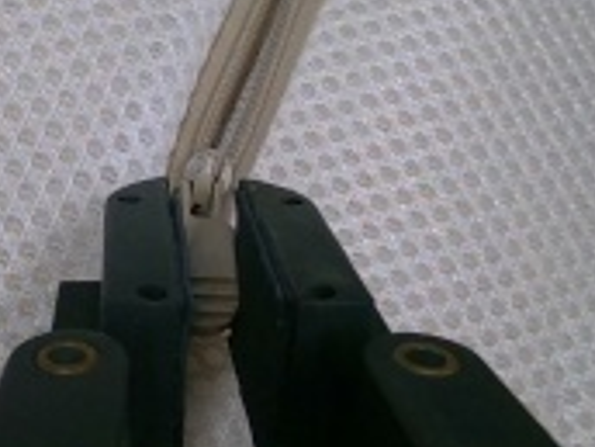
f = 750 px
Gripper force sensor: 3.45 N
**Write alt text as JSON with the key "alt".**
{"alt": "Dark gripper jaws holding a beige zipper pull over white mesh fabric"}

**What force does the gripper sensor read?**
The gripper force sensor reads 3.45 N.

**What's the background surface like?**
White, mesh-like fabric

**i need the depth for the point at (496, 154)
Use m. Leave out the unit.**
0.14

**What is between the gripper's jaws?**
A beige zipper pull is between the two dark jaws.

